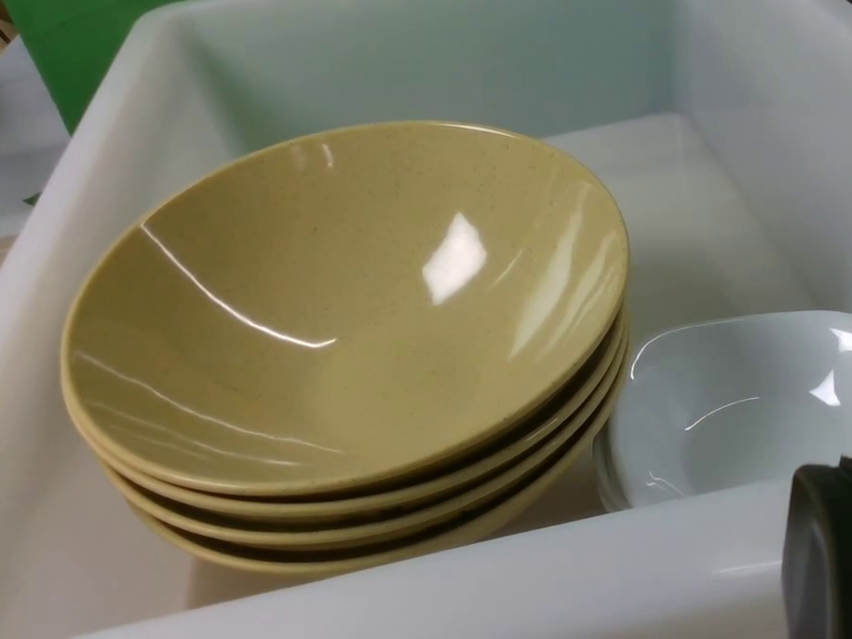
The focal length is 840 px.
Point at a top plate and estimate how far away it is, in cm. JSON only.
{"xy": [353, 302], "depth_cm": 42.2}
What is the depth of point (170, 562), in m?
0.370
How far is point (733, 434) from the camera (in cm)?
33.6
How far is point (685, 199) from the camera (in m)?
0.569
